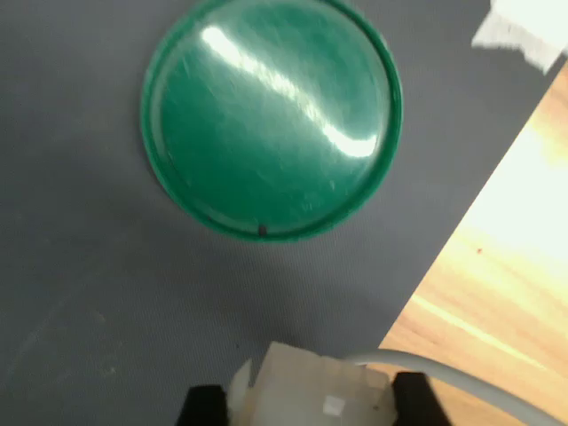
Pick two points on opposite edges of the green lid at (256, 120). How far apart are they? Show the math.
True span ~ 8.9 cm
Endpoints: (140, 120), (401, 120)
Apparent span = 401 - 140 = 261 px
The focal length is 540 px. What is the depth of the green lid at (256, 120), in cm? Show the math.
Distance = focal length * true span / apparent span = 540 * 8.9 / 261 = 18.4 cm
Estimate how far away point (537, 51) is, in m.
0.194
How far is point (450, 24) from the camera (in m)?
0.189
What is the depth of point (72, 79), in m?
0.182
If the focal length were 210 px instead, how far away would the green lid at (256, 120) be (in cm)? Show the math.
Distance = focal length * true span / apparent span = 210 * 8.9 / 261 = 7.2 cm
